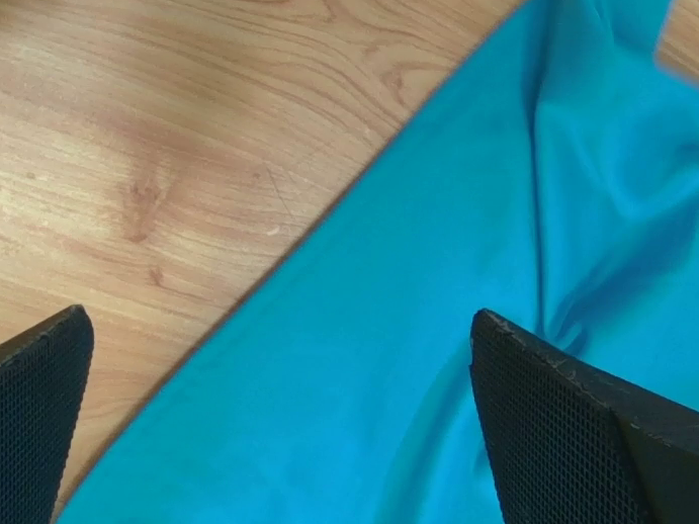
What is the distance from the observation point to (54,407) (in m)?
0.119

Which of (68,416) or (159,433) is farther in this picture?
(159,433)

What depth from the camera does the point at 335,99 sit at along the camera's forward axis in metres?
0.264

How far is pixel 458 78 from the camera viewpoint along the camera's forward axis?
27.3 centimetres

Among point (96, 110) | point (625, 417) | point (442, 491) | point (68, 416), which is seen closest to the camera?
point (625, 417)

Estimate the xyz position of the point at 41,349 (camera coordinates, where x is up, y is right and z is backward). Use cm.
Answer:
(-1.6, -5.5, -11.3)

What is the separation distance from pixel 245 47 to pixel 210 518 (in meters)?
0.226

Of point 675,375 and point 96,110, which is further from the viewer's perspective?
point 675,375

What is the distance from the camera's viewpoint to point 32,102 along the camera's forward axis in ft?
0.769

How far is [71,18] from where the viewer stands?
0.228 meters

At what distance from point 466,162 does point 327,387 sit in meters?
0.122

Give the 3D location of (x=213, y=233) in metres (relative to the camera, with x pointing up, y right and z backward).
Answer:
(0.012, -0.057, -0.271)

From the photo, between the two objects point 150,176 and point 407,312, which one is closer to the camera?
point 150,176

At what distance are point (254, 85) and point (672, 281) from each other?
22.3 centimetres

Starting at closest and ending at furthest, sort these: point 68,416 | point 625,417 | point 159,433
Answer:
1. point 625,417
2. point 68,416
3. point 159,433

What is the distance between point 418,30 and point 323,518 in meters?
0.241

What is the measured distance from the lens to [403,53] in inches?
10.40

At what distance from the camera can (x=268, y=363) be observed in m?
0.300

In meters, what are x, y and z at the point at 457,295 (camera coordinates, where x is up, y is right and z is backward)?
(-0.015, 0.049, -0.311)

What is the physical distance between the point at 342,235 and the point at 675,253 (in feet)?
0.540

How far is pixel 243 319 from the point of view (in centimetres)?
28.9

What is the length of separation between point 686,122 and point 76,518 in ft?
1.102

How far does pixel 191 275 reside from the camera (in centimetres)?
27.6
